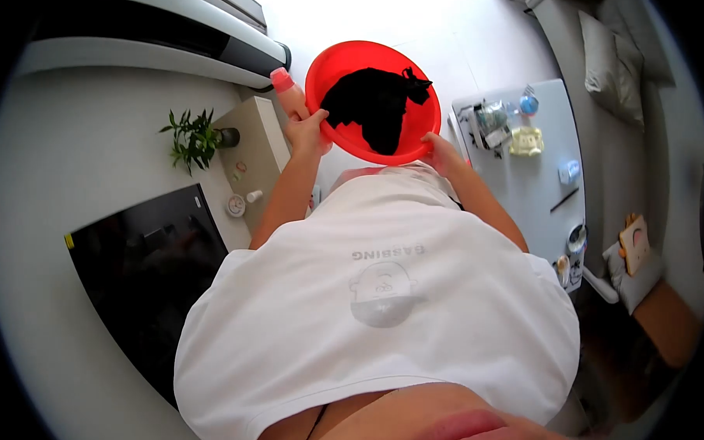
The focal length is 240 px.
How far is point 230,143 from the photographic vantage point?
111.7cm

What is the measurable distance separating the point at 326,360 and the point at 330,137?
0.430m

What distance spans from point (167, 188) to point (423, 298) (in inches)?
41.07

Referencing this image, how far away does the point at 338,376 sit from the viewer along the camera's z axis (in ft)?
0.508

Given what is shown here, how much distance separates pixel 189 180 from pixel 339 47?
2.843 feet

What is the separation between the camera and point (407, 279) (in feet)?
0.735

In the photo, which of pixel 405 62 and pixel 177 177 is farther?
pixel 177 177

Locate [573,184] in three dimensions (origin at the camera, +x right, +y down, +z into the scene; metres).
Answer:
(1.099, -0.171, 0.798)

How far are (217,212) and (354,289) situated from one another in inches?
42.35

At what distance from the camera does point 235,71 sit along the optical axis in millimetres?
1019

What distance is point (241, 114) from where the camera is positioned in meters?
1.168

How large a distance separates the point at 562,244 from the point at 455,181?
1039 mm

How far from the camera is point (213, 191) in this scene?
106.9 cm

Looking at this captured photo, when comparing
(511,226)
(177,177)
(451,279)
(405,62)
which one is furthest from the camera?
(177,177)

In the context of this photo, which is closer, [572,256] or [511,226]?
[511,226]

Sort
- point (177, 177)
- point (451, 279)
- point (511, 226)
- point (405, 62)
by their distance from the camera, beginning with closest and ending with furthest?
point (451, 279)
point (511, 226)
point (405, 62)
point (177, 177)

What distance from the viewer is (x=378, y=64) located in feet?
1.868

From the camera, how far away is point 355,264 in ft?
0.793

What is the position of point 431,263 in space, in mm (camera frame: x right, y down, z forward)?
(81, 44, 233)

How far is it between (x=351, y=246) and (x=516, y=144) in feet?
3.232

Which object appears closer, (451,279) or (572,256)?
(451,279)

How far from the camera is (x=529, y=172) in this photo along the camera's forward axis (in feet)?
2.967

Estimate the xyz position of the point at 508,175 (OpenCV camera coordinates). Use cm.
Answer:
(74.1, -20.6, 94.4)
